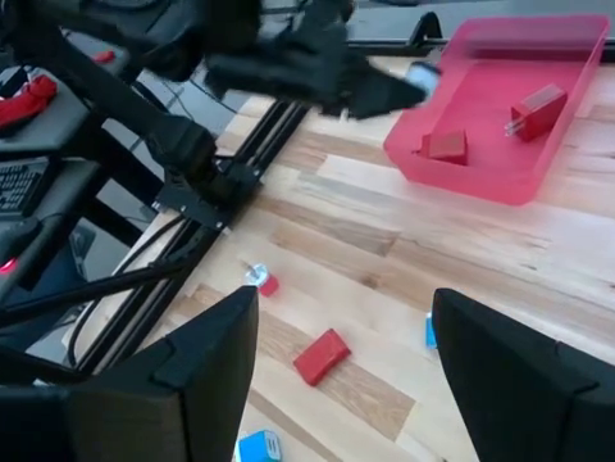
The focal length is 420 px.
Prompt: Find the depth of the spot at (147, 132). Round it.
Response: 0.57 m

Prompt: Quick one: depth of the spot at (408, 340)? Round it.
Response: 0.46 m

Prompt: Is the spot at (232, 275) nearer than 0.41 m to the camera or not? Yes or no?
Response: No

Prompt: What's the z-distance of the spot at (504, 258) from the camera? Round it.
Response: 0.46 m

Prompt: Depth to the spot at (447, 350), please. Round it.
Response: 0.10 m

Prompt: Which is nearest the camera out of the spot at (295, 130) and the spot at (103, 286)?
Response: The spot at (103, 286)

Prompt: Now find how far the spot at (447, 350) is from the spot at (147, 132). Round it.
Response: 0.56 m

